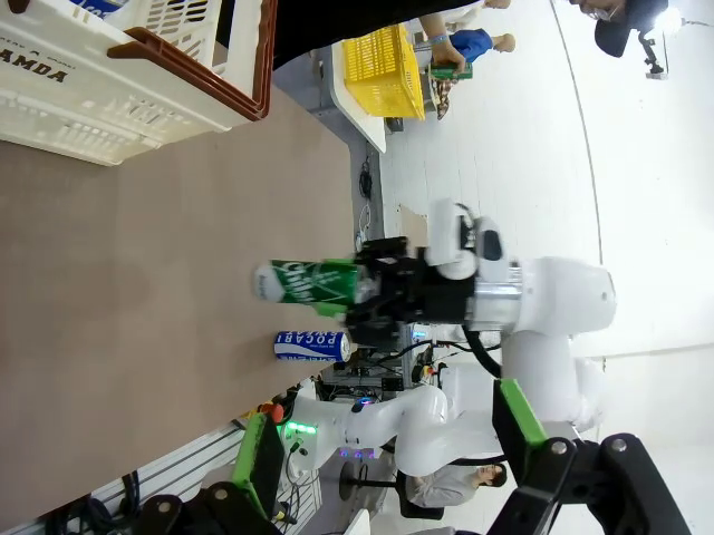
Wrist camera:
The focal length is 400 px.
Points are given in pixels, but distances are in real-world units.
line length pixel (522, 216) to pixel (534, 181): 0.4 m
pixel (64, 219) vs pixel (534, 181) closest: pixel (64, 219)
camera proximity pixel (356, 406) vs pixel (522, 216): pixel (356, 406)
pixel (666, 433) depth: 3.4 m
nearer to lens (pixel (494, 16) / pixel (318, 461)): pixel (318, 461)
